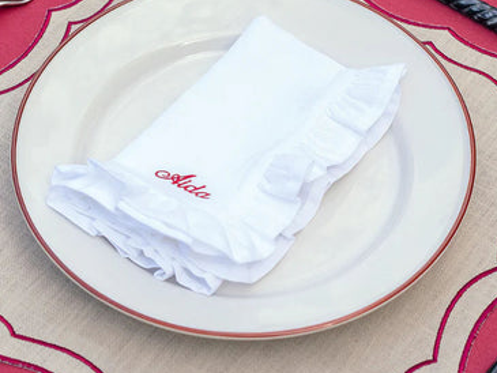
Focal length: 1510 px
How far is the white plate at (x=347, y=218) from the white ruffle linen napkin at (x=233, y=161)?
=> 2.9 inches
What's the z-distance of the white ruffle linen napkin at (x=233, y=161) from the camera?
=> 34.7 inches
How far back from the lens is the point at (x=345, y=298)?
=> 32.2 inches
